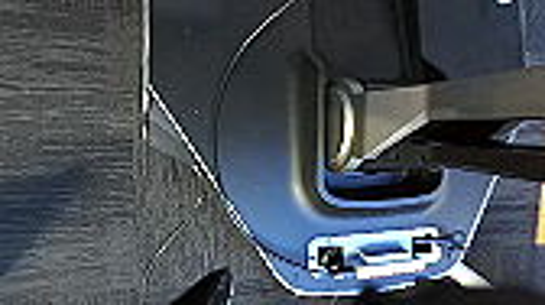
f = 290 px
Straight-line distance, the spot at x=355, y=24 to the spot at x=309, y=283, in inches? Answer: 16.3 in.
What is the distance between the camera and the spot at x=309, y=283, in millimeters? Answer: 405 mm.
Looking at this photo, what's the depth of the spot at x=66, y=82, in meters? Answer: 0.582 m.
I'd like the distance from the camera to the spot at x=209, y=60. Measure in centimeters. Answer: 38.5 cm.
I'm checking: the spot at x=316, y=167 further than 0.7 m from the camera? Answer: No.
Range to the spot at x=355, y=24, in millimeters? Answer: 479 mm.
